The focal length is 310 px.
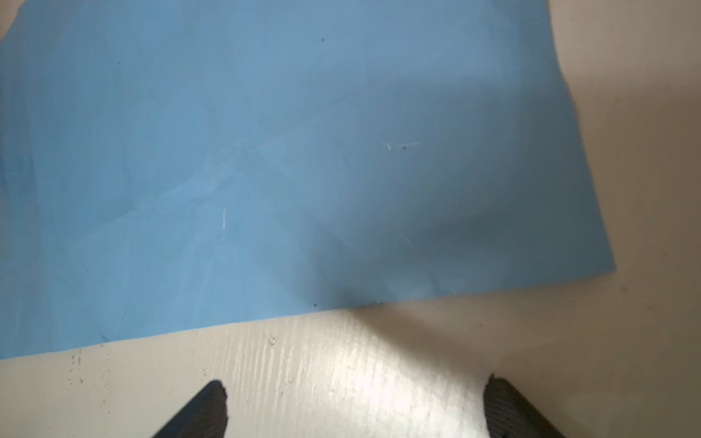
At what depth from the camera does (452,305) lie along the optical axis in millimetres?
104

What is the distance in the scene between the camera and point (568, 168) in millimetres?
90

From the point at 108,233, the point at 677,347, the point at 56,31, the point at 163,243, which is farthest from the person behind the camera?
the point at 56,31

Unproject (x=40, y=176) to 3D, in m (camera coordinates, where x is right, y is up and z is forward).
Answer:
(-0.233, 0.030, 0.236)

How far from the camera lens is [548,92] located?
9.2cm

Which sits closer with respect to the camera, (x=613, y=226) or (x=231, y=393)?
(x=613, y=226)

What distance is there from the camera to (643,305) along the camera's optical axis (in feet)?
0.270

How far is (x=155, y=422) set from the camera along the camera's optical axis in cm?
17.8

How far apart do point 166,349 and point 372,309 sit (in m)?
0.127

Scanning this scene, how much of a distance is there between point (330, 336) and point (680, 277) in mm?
106

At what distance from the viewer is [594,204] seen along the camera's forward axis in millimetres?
87

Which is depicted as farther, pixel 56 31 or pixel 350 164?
pixel 56 31

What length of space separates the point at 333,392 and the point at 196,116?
137mm

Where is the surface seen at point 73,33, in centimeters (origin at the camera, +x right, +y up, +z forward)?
(-18.7, 11.6, 21.2)

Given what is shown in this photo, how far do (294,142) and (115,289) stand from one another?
15.3 centimetres

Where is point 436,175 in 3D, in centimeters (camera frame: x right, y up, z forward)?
(2.9, 1.4, 10.6)

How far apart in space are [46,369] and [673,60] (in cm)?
38.2

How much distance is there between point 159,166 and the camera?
17.1 centimetres

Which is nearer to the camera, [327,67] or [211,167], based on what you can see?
[327,67]

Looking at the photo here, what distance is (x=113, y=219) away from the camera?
0.193m

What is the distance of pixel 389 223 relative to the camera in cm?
11.3

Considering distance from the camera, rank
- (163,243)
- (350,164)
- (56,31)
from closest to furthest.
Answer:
1. (350,164)
2. (163,243)
3. (56,31)

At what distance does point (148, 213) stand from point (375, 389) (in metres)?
0.151
